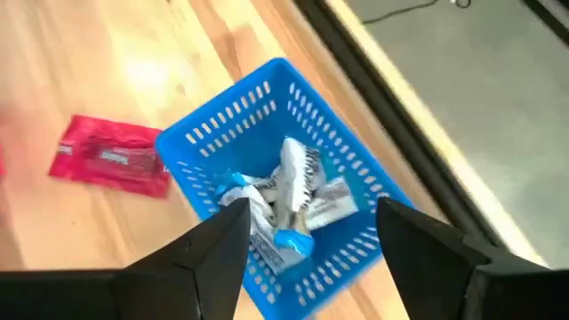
Determine whether the blue basket near (228, 137) is positioned to the right of the gripper in the frame. (yes/no) Answer: No
How much reach is still needed along the approach axis to get level with the blue basket near (228, 137)? Answer: 5.4 in
